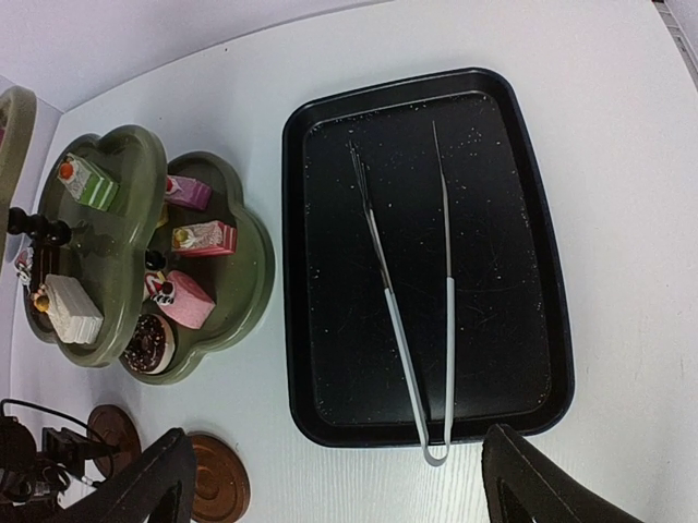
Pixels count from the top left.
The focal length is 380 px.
nearer of the surface at (537, 444) and the tray near (513, 218):
surface at (537, 444)
farther of the surface at (642, 337) and the surface at (248, 471):
surface at (248, 471)
estimated depth of the surface at (548, 224) (millimetres):
279
